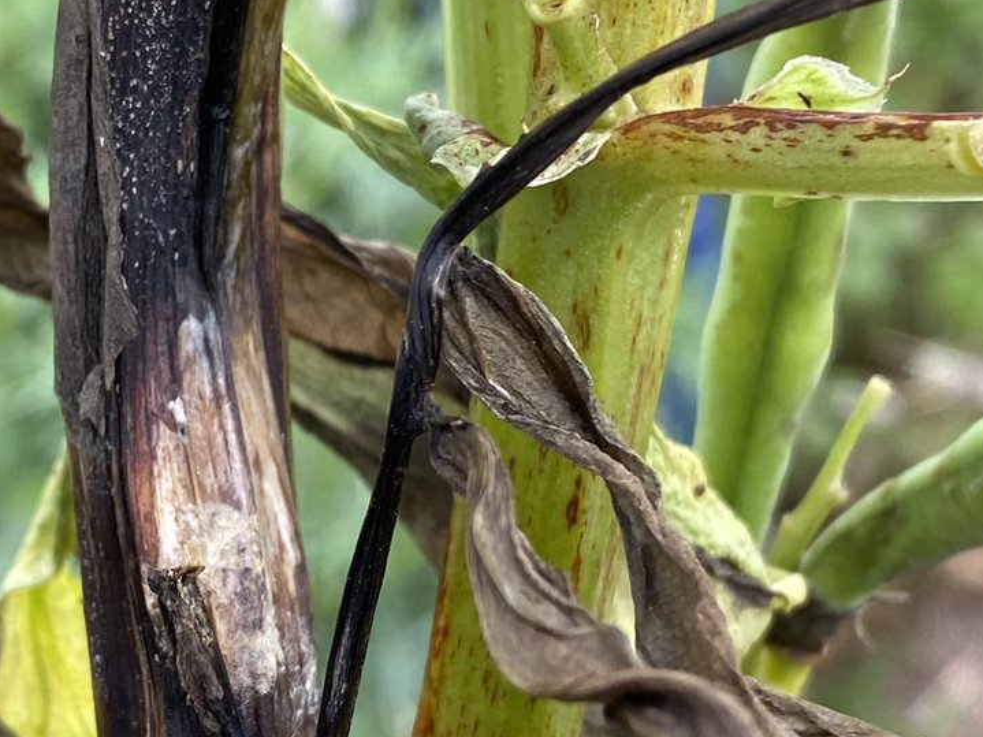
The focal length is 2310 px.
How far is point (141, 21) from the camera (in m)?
0.135
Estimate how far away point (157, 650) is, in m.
0.137
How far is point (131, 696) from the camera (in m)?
0.138
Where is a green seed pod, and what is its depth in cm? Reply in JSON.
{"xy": [789, 235], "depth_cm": 17.2}
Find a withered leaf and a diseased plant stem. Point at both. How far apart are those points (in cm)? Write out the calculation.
Withered leaf: at (584, 435), depth ≈ 13.8 cm
Diseased plant stem: at (190, 397), depth ≈ 13.9 cm
Offset across the image ≈ 2.4 cm
Depth offset = 13.9 − 13.8 = 0.1 cm
Total distance = √(offset across the image² + depth offset²) = √(2.4² + 0.1²) = 2.4 cm
